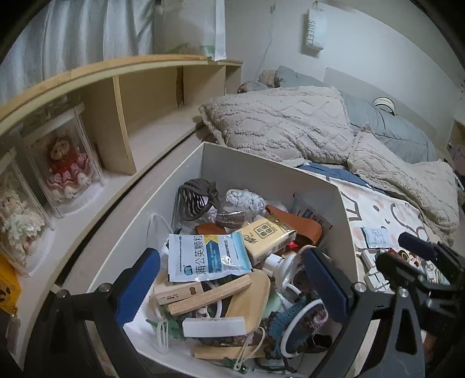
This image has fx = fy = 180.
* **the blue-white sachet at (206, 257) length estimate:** 9.7 centimeters
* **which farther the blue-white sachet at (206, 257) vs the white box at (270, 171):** the white box
